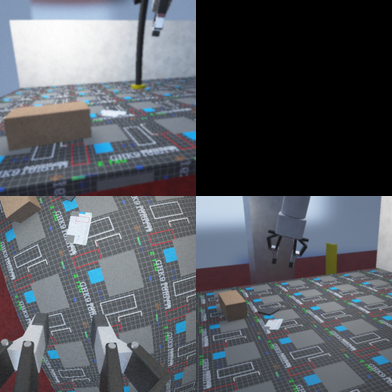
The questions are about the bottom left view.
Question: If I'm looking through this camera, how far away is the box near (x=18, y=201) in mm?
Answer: approximately 258 millimeters

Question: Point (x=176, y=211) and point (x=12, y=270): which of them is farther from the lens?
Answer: point (x=12, y=270)

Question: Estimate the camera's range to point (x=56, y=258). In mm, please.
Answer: approximately 351 millimeters

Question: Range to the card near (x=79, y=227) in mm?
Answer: approximately 329 millimeters

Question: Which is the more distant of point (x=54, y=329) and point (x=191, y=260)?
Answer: point (x=54, y=329)

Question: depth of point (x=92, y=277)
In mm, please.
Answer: approximately 354 millimeters

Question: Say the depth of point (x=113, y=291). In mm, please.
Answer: approximately 358 millimeters

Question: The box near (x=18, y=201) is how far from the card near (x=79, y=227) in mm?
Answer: approximately 168 millimeters

